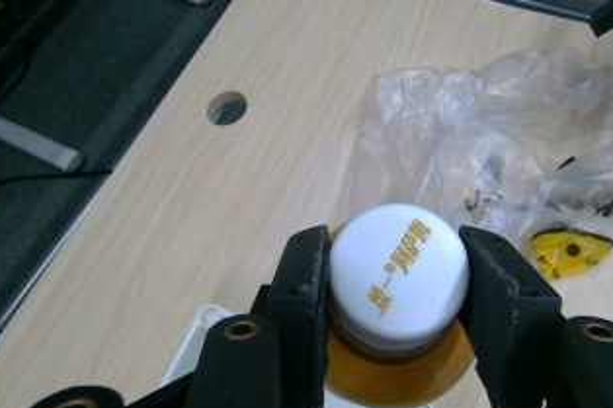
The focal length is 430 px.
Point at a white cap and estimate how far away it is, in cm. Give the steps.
Location: (399, 274)
Opposite edges: (399, 204), (399, 352)
Span in pixels = 352 - 204 = 148 px
Real span: about 3.3 cm
Distance = focal length * real span / span in pixels = 430 * 3.3 / 148 = 9.6 cm
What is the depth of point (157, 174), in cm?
47.7
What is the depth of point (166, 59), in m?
1.442
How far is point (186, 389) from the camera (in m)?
0.068
